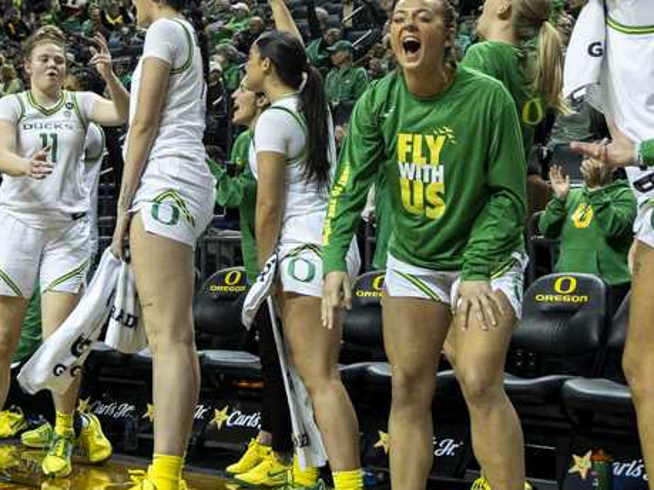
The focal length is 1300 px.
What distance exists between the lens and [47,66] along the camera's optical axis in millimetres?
5599

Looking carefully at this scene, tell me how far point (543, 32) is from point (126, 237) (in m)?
1.58

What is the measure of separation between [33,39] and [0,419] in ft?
6.08

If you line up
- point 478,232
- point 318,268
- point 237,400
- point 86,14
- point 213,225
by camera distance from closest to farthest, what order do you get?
point 478,232, point 318,268, point 237,400, point 213,225, point 86,14

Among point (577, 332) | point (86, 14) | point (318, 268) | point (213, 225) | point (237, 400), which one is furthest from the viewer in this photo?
point (86, 14)

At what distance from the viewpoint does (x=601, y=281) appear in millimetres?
5264

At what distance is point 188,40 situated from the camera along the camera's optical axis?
14.6 feet

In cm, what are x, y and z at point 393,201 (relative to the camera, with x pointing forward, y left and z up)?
(368, -19, 12)

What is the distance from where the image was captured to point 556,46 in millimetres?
3993

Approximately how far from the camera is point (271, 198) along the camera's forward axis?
14.9ft

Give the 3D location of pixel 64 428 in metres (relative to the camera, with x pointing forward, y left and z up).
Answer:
(5.60, 1.10, -0.77)

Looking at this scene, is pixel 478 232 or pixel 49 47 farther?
pixel 49 47

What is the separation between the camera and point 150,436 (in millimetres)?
6896

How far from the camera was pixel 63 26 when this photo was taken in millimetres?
19087

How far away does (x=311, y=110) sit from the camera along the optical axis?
466 cm

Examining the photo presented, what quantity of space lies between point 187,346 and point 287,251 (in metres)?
0.46

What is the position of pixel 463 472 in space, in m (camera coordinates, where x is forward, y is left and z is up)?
(5.29, -0.56, -0.92)

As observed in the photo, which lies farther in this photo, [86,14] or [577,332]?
[86,14]

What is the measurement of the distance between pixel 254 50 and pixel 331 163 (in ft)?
1.62

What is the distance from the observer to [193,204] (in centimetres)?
443

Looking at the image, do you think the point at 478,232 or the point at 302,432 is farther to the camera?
the point at 302,432

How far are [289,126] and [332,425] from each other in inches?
43.5

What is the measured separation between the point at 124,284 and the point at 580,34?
2032 millimetres
